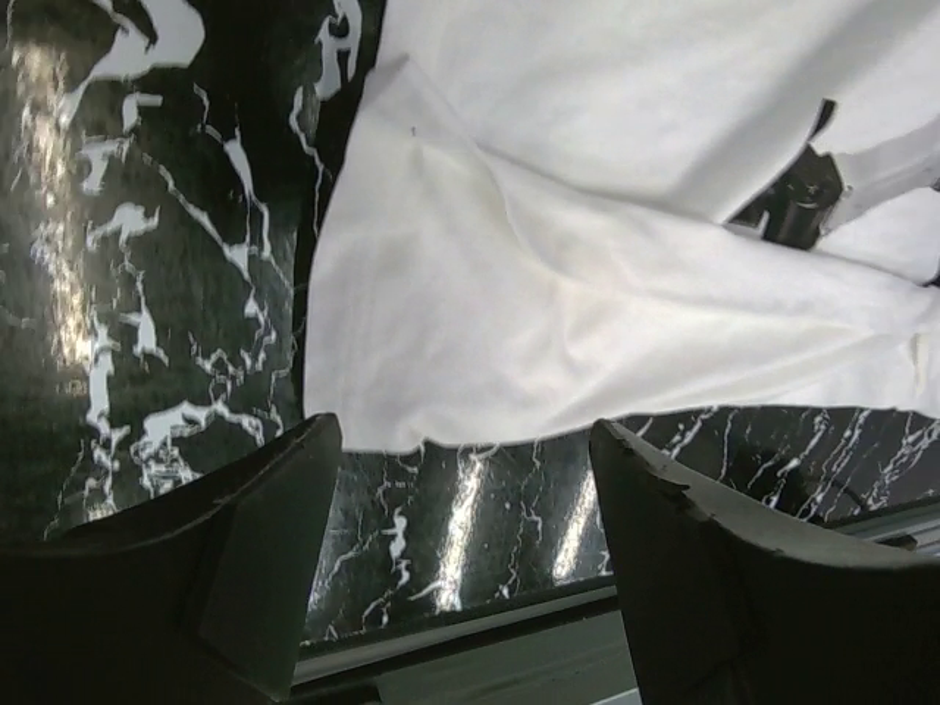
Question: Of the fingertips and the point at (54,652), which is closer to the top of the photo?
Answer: The fingertips.

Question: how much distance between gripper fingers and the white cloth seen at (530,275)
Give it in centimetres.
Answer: 11.3 centimeters.

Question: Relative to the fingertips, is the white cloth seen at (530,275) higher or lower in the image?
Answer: Higher.

